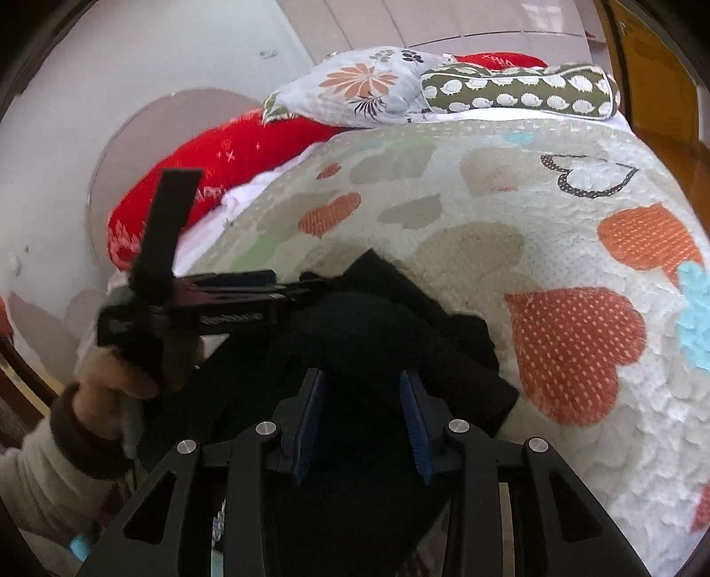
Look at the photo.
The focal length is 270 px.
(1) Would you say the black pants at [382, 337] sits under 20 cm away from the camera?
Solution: Yes
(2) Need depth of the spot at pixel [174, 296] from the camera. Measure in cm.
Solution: 13.0 cm
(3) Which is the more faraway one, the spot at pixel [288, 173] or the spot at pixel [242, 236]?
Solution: The spot at pixel [288, 173]
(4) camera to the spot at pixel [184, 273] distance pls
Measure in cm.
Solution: 44.3 cm
